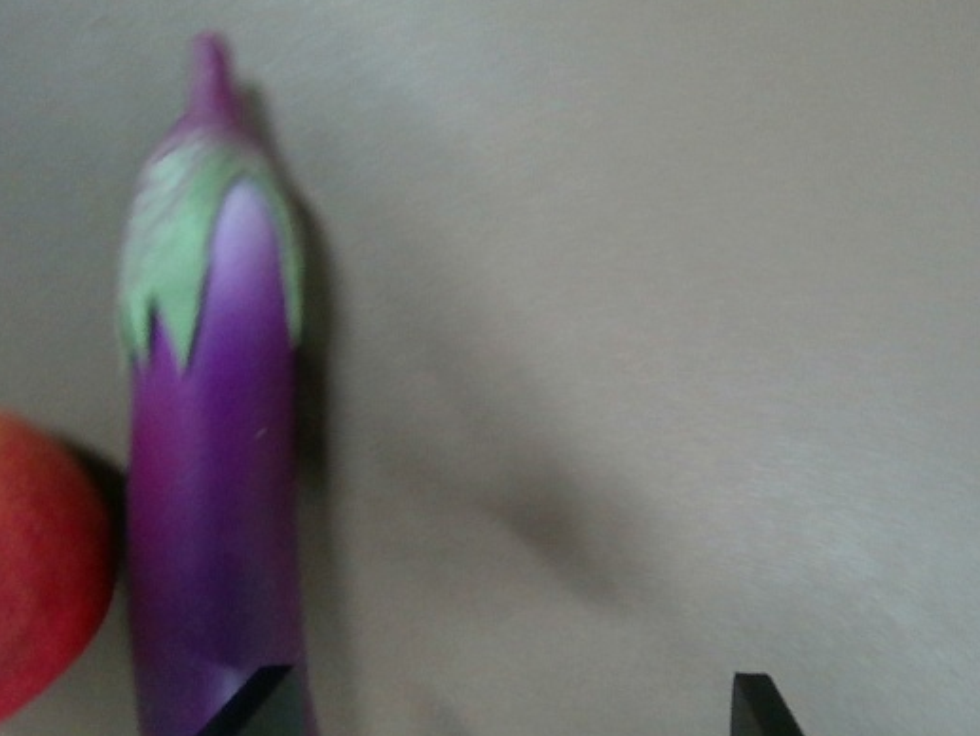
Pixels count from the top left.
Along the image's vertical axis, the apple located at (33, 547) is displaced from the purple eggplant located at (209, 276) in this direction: down.
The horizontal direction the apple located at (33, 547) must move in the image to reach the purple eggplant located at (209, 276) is right.
